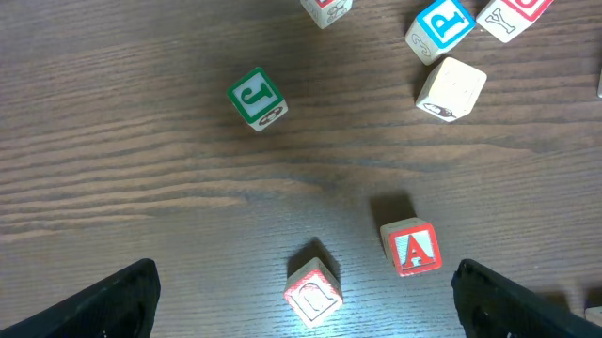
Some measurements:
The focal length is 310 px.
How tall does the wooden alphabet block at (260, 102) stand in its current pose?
31 mm
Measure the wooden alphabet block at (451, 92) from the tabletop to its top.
31 mm
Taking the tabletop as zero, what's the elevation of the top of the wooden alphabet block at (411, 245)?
31 mm
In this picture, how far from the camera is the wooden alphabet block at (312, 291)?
202 mm
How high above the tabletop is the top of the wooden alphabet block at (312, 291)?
31 mm
